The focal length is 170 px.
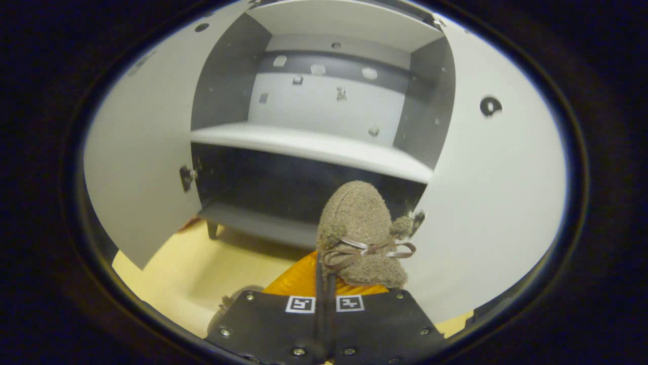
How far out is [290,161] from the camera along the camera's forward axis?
1.687 feet

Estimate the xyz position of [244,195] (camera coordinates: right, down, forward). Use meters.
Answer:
(-0.219, 0.030, 0.399)

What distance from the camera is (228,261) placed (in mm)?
311

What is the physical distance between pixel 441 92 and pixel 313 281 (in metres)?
0.40

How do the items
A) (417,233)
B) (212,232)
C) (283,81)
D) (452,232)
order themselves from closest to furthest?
(452,232)
(417,233)
(212,232)
(283,81)

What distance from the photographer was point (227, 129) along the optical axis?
0.30 metres

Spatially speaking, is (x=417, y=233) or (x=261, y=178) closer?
(x=417, y=233)

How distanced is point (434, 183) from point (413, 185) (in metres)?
0.07

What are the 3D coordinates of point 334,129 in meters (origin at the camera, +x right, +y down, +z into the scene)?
(0.028, -0.197, 0.471)

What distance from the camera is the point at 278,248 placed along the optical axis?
397mm

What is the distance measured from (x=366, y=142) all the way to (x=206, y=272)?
0.61 meters

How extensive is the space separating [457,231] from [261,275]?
1.294 feet

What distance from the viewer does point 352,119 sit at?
453 millimetres

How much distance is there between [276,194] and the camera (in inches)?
17.23

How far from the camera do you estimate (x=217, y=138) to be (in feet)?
0.78

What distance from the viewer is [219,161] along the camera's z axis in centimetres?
36.2

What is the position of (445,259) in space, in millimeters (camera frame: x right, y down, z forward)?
(165, 114, 155)

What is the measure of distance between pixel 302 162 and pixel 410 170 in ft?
1.16

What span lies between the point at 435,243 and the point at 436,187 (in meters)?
0.10

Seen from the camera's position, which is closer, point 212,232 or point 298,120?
point 212,232

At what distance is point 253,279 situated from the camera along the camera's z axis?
0.29 meters

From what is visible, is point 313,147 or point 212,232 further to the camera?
point 212,232

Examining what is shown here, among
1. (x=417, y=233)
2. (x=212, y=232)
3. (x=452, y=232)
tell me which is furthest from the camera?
(x=212, y=232)
